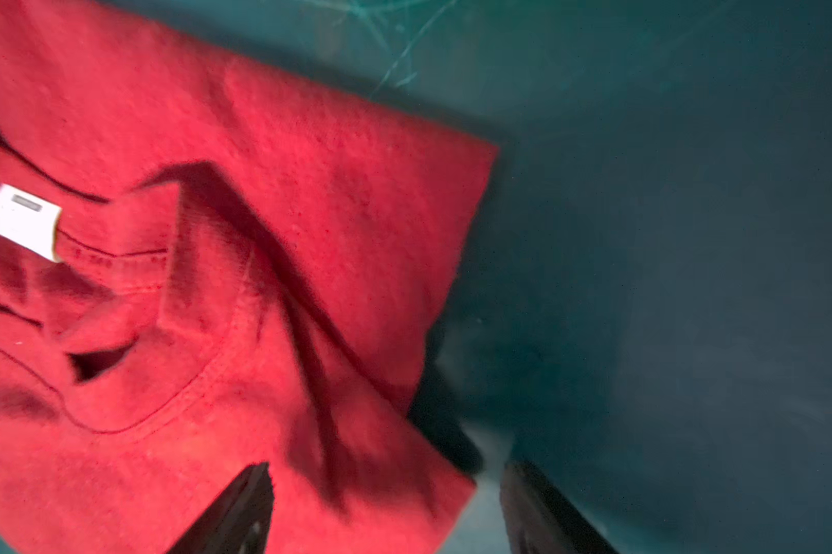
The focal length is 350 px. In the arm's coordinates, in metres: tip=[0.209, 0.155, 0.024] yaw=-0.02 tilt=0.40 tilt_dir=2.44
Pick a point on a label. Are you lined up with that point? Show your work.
Label: pixel (26, 222)
Spot straight below the gripper: (390, 470)
Error right in the picture ~ -0.133 m
Error up in the picture ~ 0.067 m
Picture right, in the arm's axes = (cos(yaw), sin(yaw)) = (cos(-0.02), sin(-0.02)) = (1.000, -0.020)
Picture up, in the arm's axes = (-sin(yaw), cos(yaw)) = (0.020, 1.000)
Move = error right * picture right + error up * picture up = -0.133 * (1.000, -0.020) + 0.067 * (0.020, 1.000) = (-0.132, 0.070) m
Target = tip + move = (0.209, 0.155) + (-0.132, 0.070) = (0.077, 0.225) m
Length of the move = sqrt((-0.132)**2 + 0.070**2) = 0.149 m
Lined up (within 0.02 m)? 0.149 >= 0.02, so no
